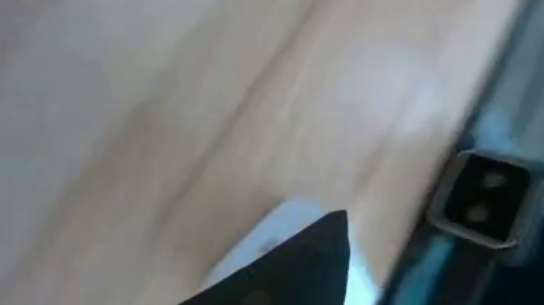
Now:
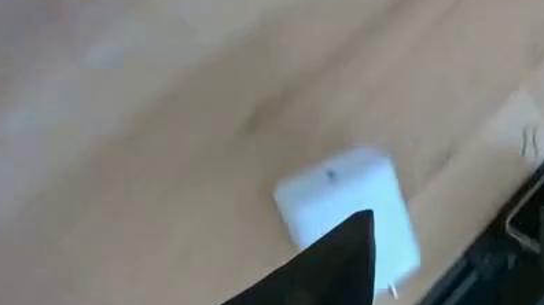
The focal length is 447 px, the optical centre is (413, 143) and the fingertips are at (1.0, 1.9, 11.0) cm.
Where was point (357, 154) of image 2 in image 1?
[284, 209]
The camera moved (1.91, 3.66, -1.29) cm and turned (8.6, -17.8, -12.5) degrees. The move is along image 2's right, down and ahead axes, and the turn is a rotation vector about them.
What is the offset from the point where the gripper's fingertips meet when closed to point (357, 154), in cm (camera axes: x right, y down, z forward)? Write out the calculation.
Match in image 1: (284, 209)
Lens distortion: small
With the camera's turn undone = (284, 209) rotated by (-8.6, 17.8, 12.5) degrees = (406, 261)
Disparity in y = 261 − 154 = 107 px
Pixels from centre = 261 − 143 = 118 px
Depth = (focal length × move down − pixels from centre × move ahead) ÷ disparity = (447 × 3.66 − 118 × (-1.29)) ÷ 107 = (1636.02 − (-152.22)) ÷ 107 = 1788.24 ÷ 107 = 16.7 cm
Right of the camera = (x − centre x) × depth ÷ focal length = (357 − 413) × 16.7 ÷ 447 = -2.1 cm
Down from the camera = (y − centre y) × depth ÷ focal length = (154 − 143) × 16.7 ÷ 447 = 0.4 cm
Offset = (right, down, depth) − fingertips = (-2.1, 0.4, 16.7) − (1.0, 1.9, 11.0) = (-3.1, -1.5, 5.7) cm
Between the fingers? no
